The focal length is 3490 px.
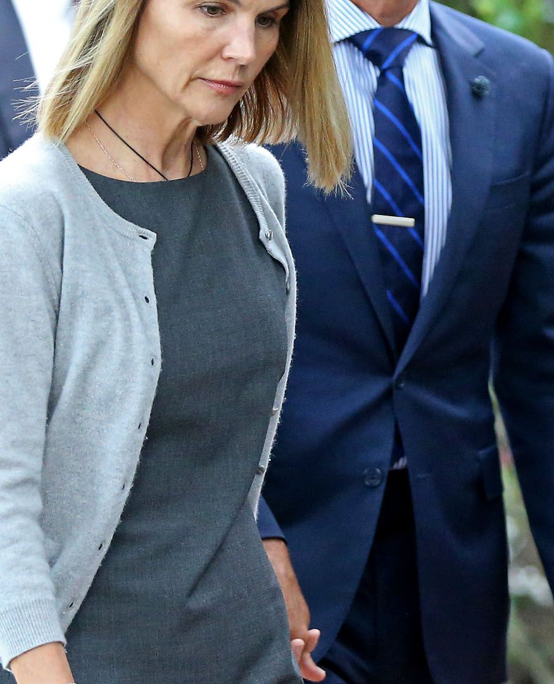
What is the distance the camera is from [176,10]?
4503 millimetres

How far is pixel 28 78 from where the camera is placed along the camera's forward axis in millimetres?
7086

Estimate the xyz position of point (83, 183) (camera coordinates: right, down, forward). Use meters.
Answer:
(-0.25, -0.20, 4.43)

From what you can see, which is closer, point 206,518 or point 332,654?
point 206,518

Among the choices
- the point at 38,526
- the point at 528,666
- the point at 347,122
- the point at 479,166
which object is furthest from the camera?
the point at 528,666

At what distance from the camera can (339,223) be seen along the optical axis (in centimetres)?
574

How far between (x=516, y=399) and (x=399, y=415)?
2.26 feet

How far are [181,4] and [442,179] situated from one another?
60.0 inches

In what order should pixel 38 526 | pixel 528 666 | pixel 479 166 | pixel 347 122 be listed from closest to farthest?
pixel 38 526 < pixel 347 122 < pixel 479 166 < pixel 528 666

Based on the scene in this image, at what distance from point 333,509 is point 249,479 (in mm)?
1083

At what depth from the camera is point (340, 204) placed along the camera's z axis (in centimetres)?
576

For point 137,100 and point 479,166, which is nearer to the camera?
point 137,100

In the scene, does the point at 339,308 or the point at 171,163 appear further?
the point at 339,308

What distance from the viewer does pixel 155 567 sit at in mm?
4407

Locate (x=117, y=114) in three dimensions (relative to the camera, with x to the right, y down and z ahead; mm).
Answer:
(-212, -303, 4627)

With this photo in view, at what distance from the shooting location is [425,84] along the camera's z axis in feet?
20.0

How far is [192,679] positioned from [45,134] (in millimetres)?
727

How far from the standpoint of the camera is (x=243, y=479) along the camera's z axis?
182 inches

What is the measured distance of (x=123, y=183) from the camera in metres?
4.55

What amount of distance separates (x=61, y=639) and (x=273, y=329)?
0.71m

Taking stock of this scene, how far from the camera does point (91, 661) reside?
434 centimetres

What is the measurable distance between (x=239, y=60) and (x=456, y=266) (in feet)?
4.54

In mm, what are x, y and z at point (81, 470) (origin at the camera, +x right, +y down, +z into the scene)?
(-241, 159, 4320)
